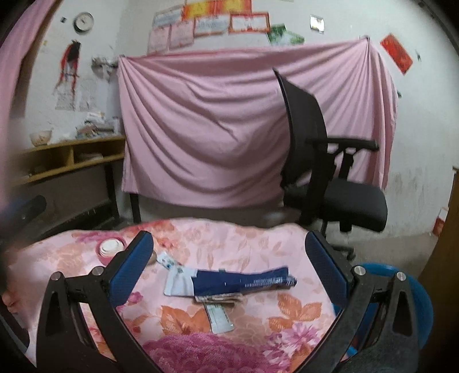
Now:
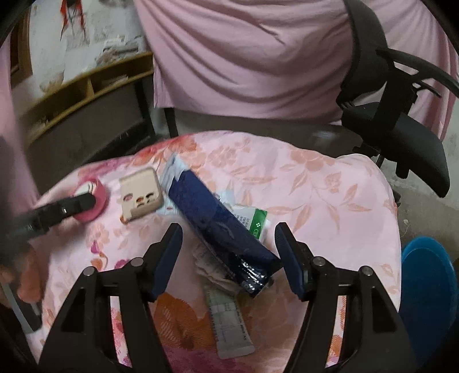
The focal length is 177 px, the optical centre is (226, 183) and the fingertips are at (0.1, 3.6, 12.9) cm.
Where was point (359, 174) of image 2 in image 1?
[281, 235]
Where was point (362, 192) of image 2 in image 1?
[284, 245]
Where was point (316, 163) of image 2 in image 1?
[252, 233]
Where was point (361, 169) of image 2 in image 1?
[283, 232]
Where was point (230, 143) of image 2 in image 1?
[196, 226]
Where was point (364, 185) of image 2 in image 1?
[286, 241]
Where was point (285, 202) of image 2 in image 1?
[233, 257]
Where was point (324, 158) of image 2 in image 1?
[258, 229]
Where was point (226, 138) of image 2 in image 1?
[194, 223]
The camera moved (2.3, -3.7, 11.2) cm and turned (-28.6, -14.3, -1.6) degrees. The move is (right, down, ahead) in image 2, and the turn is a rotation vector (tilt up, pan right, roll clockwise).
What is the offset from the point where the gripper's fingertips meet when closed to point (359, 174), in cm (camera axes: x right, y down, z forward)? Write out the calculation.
Match in image 1: (281, 235)
Lens distortion: too large to triangulate
Depth by eye ≈ 15.4 cm
Right of the camera ≈ 14.7 cm
Down from the camera ≈ -1.0 cm
From the fingertips = (right, down, depth) - fingertips = (14.7, -1.0, 15.4) - (0.1, 3.6, 12.9) = (14.6, -4.6, 2.5) cm
Between the fingers? no
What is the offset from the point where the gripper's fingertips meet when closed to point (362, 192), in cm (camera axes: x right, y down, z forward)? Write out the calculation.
Match in image 1: (284, 245)
Lens distortion: too large to triangulate
Depth by eye ≈ 14.0 cm
Right of the camera ≈ 13.9 cm
Down from the camera ≈ 1.0 cm
From the fingertips = (right, down, depth) - fingertips = (13.9, 1.0, 14.0) - (0.1, 3.6, 12.9) = (13.8, -2.6, 1.1) cm
Between the fingers? no
